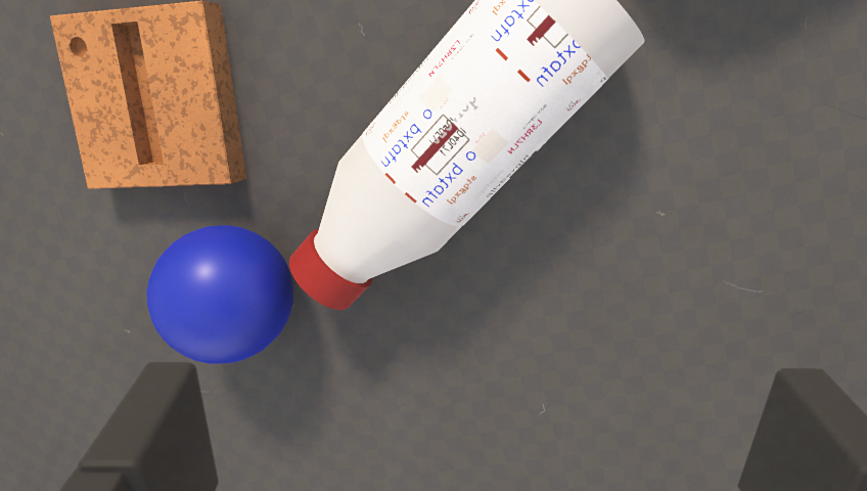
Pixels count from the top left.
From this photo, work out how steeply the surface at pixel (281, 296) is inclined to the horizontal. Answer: 83 deg
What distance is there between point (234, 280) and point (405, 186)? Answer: 7.4 centimeters
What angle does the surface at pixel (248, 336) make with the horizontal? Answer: 50 deg
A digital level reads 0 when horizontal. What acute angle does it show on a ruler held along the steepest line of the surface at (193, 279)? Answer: 35 deg
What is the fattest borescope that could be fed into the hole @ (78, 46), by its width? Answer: 0.8 centimeters
